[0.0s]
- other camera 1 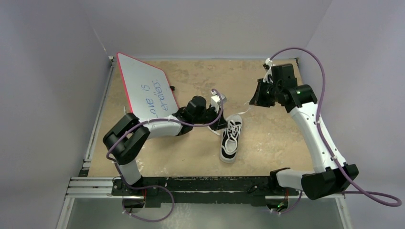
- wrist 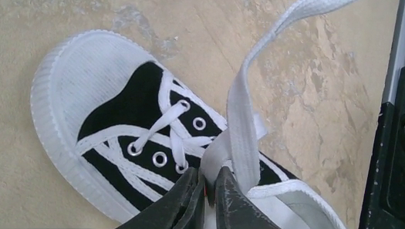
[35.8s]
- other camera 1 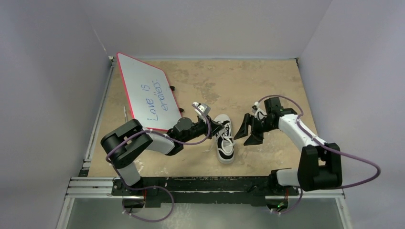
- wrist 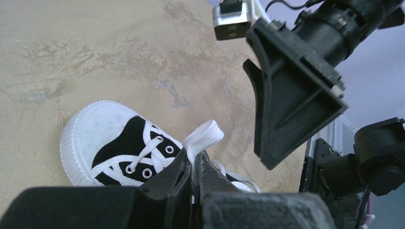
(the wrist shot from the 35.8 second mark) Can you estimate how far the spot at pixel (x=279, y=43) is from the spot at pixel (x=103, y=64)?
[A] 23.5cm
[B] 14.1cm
A
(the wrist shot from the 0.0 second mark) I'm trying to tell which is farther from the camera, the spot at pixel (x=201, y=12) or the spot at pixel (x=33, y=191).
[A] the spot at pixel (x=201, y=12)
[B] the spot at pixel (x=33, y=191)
A
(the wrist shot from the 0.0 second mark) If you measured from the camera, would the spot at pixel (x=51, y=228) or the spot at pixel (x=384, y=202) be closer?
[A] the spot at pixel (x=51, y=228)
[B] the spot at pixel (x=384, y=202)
A
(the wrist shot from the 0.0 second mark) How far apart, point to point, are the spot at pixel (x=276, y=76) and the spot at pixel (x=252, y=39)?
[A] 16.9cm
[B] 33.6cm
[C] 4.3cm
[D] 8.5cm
C
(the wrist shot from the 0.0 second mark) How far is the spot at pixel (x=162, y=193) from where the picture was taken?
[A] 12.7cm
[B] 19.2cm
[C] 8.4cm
B
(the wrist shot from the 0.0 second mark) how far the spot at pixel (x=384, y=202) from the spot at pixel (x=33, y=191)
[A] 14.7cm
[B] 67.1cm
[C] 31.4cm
C
